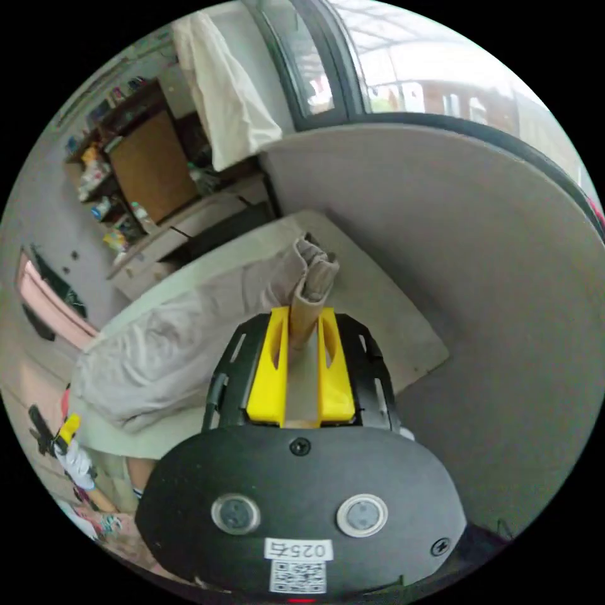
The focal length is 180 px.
Tell me which of the spot at pixel (266, 271) and the spot at pixel (319, 229) sits nearer to the lens. Answer: The spot at pixel (266, 271).
Tell me which of the spot at pixel (173, 183) and the spot at pixel (284, 248) sits nearer to the lens. Answer: The spot at pixel (284, 248).
What is the distance between the spot at pixel (266, 271) and the spot at pixel (284, 248), measured point to point? Report lengths in cm. A rough figure will do. Answer: About 7 centimeters.
Estimate the distance that separates the spot at pixel (173, 183) and the spot at pixel (319, 229). Report lengths in cm. A rough figure will do. Answer: About 131 centimeters.
